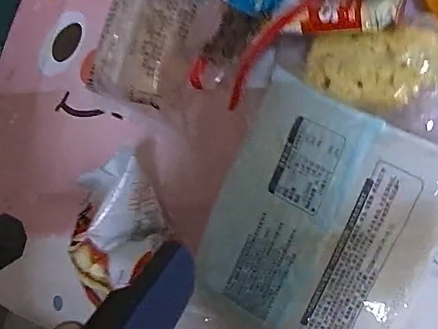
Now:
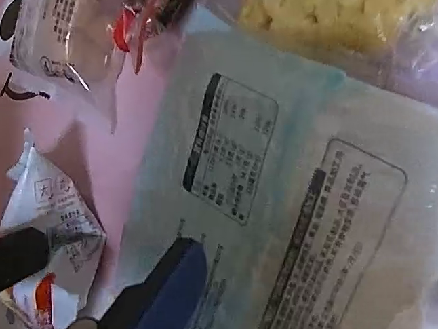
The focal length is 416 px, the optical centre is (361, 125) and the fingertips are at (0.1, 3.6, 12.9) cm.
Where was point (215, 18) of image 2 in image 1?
[290, 76]
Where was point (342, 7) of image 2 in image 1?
[378, 77]
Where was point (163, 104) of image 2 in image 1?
[251, 132]
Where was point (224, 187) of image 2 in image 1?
[301, 190]
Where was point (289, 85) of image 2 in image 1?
[352, 126]
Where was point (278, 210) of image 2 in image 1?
[341, 205]
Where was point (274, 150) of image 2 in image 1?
[342, 166]
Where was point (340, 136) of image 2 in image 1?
[383, 159]
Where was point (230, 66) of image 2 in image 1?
[308, 111]
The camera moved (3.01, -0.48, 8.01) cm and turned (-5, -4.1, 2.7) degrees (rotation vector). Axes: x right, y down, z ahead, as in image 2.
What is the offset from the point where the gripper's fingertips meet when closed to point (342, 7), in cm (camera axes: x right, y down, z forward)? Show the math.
Same point in image 1: (378, 77)
Lens distortion: small
Corrected for the turn = (378, 77) rotated by (5, 4.1, -2.7) degrees = (405, 38)
Shift in x = 405 - 342 = 63 px
Pixels from centre = 405 - 361 = 44 px
Depth = (focal length * move right - pixels from centre * move ahead) / shift = (416 * 3.01 - 44 * 8.01) / 63 = (1252.16 - 352.44) / 63 = 899.72 / 63 = 14.3 cm
Right of the camera: about -0.7 cm
Down from the camera: about -4.2 cm
Offset = (right, down, depth) - fingertips = (-0.7, -4.2, 14.3) - (0.1, 3.6, 12.9) = (-0.8, -7.8, 1.4) cm
Would the fingertips close on that exact spot? no
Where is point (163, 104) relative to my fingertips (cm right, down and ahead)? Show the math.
Same point in image 1: (251, 132)
Lens distortion: too large to triangulate
Depth by eye: about 13.7 cm
Right of the camera: about -7.1 cm
Down from the camera: about -0.8 cm
Offset = (right, down, depth) - fingertips = (-7.1, -0.8, 13.7) - (0.1, 3.6, 12.9) = (-7.2, -4.4, 0.8) cm
Would the fingertips close on that exact spot? no
